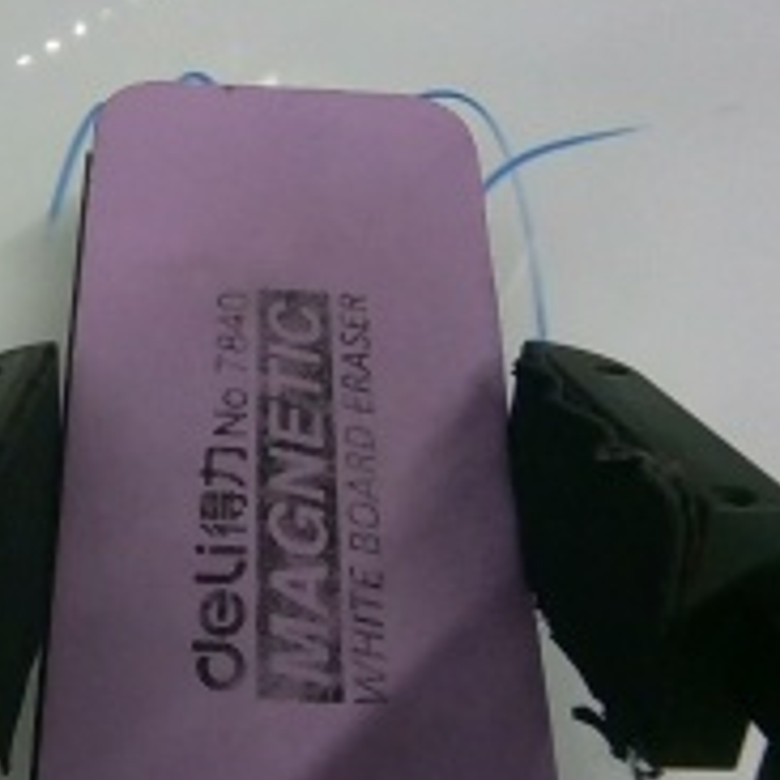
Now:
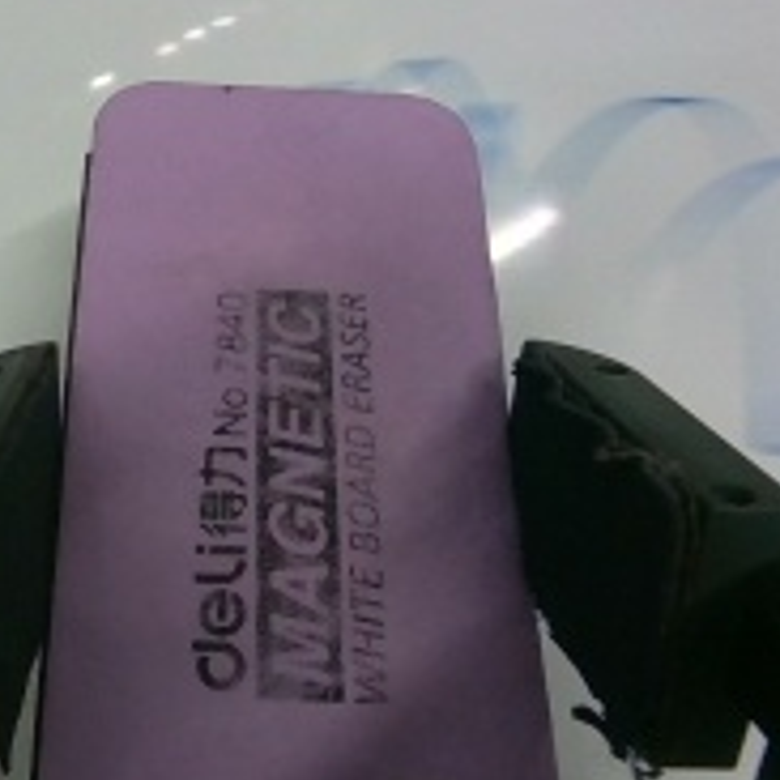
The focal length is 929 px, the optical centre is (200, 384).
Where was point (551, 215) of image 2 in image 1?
hidden
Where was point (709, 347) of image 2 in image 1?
hidden
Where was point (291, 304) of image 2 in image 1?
moved
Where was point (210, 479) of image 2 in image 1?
moved
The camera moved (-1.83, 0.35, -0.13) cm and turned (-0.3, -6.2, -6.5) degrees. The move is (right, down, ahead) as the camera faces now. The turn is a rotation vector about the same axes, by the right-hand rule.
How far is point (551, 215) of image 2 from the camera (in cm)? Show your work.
In image 1: hidden, so can't triangulate
Depth by eye ≈ 14.8 cm
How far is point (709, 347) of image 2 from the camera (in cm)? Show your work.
In image 1: hidden, so can't triangulate
Depth by eye ≈ 13.7 cm
